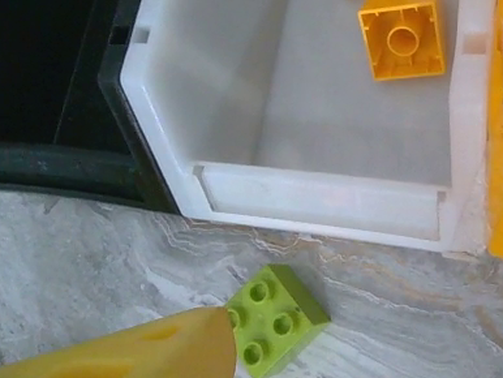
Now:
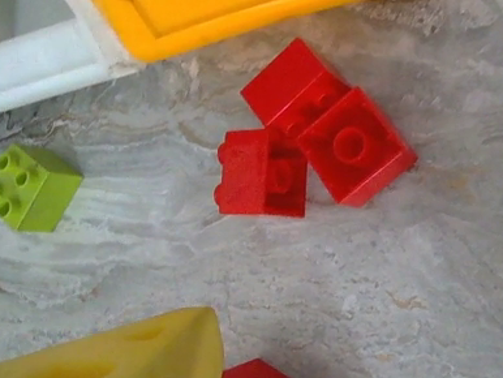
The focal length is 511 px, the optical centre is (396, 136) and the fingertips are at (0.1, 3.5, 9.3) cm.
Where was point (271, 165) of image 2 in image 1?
out of view
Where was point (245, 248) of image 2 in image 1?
out of view
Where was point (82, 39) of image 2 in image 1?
[436, 216]
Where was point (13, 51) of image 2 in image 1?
[322, 183]
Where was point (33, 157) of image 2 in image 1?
[288, 290]
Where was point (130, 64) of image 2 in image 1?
[478, 256]
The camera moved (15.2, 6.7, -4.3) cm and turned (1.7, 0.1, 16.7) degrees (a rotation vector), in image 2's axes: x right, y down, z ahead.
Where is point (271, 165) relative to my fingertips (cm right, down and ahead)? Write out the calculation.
In image 1: out of view, so can't triangulate
Estimated depth ≈ 18.8 cm
Right of the camera = (x − centre x) × depth / focal length = (271 − 396) × 18.8 / 511 = -4.6 cm
Down from the camera = (y − centre y) × depth / focal length = (165 − 136) × 18.8 / 511 = 1.1 cm
From the fingertips = (right, down, depth) − fingertips = (-4.6, 1.1, 18.8) − (0.1, 3.5, 9.3) = (-4.7, -2.4, 9.5) cm
Is that point where the fingertips would close? no
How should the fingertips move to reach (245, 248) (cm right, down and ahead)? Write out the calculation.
In image 1: out of view, so can't triangulate
Estimated depth ≈ 21.6 cm
Right of the camera = (x − centre x) × depth / focal length = (245 − 396) × 21.6 / 511 = -6.4 cm
Down from the camera = (y − centre y) × depth / focal length = (248 − 136) × 21.6 / 511 = 4.7 cm
From the fingertips = (right, down, depth) − fingertips = (-6.4, 4.7, 21.6) − (0.1, 3.5, 9.3) = (-6.5, 1.2, 12.3) cm
Is that point where the fingertips would close? no
